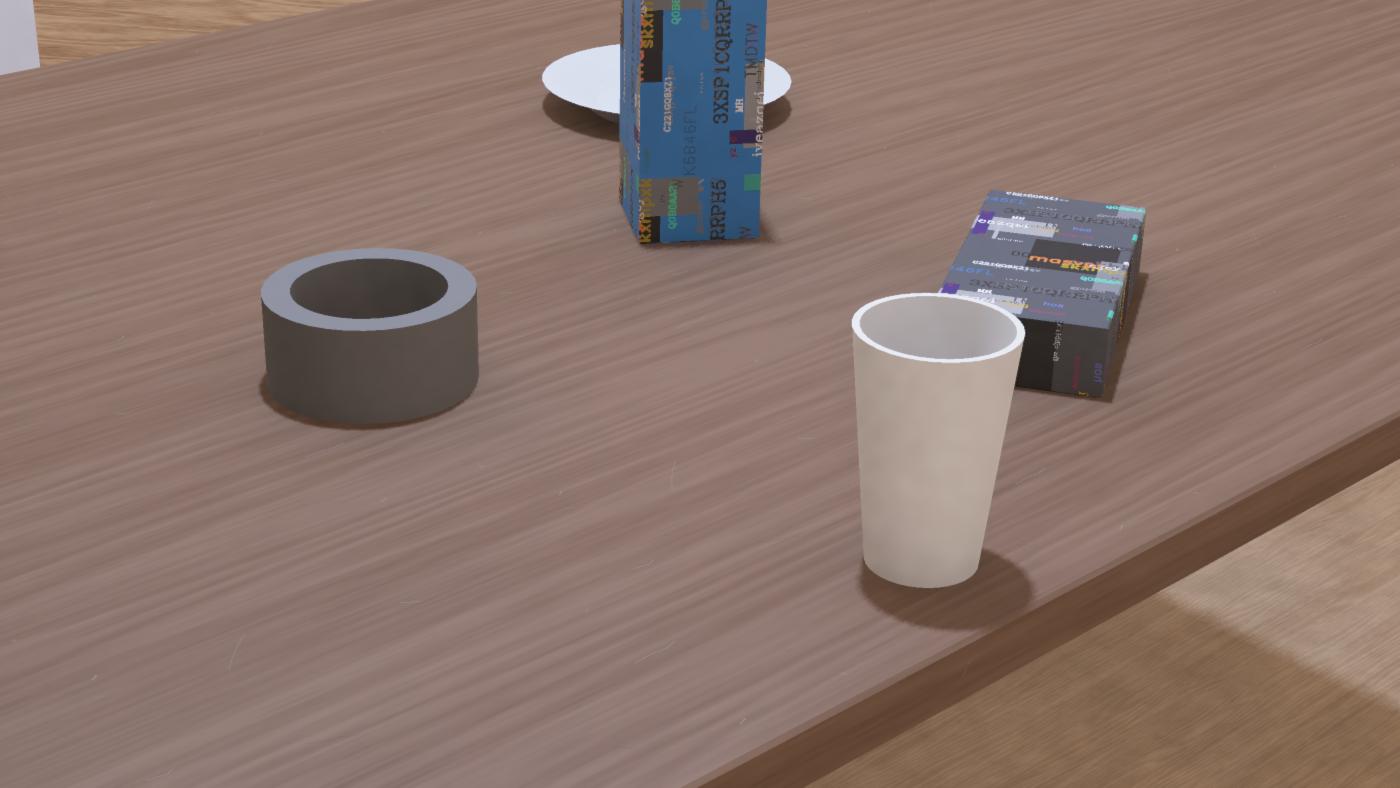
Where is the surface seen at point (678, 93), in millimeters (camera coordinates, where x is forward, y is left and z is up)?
(1216, 12, 167)

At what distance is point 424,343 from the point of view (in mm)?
1029

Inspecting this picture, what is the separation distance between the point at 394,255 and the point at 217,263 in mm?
159

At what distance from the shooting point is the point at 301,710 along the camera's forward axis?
0.818m

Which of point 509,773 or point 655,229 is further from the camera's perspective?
point 655,229

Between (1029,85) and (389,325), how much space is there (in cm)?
66.6

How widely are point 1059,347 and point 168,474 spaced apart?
0.428 meters

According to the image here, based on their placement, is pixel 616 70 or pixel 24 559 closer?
pixel 24 559

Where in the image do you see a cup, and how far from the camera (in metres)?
(930, 430), 0.869 metres

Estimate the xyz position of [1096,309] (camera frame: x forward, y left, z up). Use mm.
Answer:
(1081, -195, 42)

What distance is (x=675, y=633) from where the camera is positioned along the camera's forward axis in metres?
0.872

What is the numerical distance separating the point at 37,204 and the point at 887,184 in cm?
50.8

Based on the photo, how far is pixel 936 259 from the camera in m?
1.239

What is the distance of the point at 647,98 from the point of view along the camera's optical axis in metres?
1.214

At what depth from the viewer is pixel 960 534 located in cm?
89.9

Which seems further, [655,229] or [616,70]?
[616,70]

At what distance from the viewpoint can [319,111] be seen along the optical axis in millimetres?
1454

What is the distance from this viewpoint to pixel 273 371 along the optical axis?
41.34 inches
